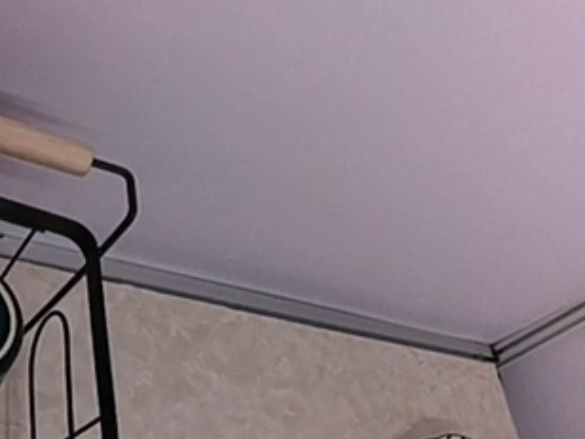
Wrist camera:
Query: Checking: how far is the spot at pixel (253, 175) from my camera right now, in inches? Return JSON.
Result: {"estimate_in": 21.8}
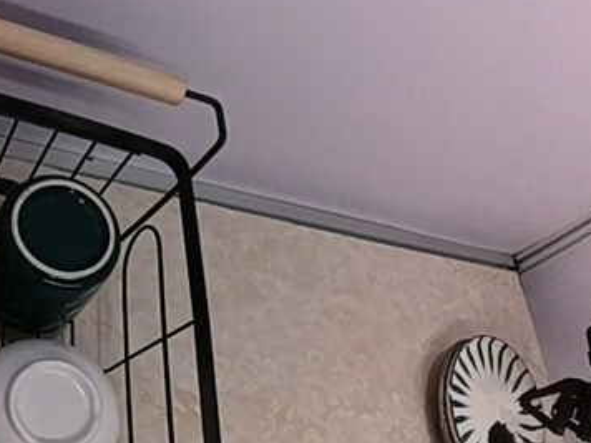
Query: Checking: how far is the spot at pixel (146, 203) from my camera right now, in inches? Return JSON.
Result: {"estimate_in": 21.2}
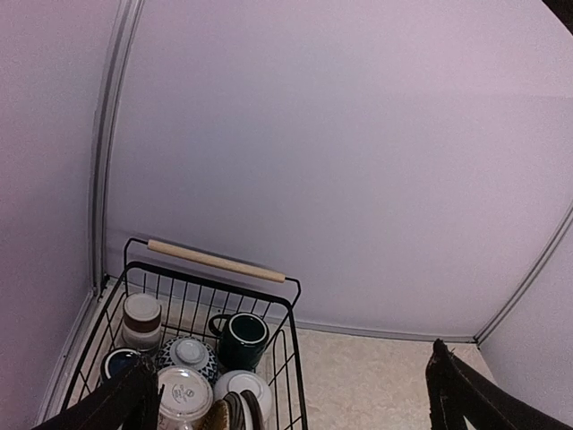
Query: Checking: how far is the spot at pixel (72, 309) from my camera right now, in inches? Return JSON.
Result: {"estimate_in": 19.2}
